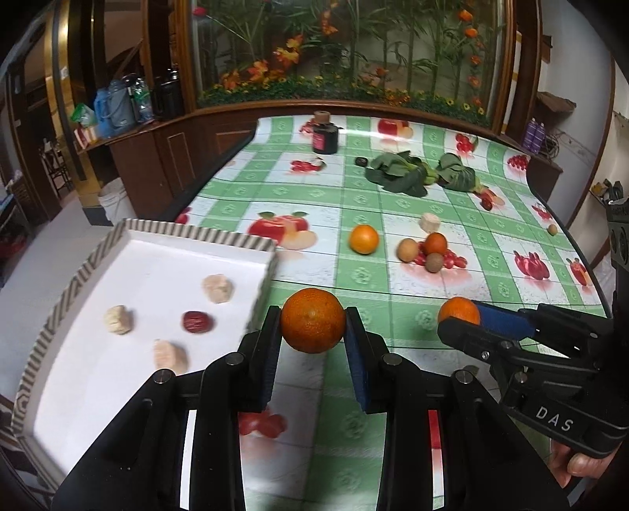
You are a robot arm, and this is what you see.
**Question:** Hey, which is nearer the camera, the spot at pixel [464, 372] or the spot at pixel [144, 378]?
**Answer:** the spot at pixel [464, 372]

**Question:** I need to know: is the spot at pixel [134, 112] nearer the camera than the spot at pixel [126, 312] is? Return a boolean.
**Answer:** false

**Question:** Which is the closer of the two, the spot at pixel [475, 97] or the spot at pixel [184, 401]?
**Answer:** the spot at pixel [184, 401]

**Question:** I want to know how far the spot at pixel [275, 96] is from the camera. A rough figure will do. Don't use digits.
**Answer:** one thousand sixty-six millimetres

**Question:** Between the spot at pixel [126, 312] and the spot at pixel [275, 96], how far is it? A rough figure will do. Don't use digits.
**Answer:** one thousand two hundred fifty-seven millimetres

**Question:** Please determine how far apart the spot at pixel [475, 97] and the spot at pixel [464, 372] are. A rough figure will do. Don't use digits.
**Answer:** one thousand six hundred millimetres

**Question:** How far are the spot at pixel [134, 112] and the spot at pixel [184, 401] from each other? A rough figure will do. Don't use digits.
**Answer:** one thousand six hundred ninety-eight millimetres

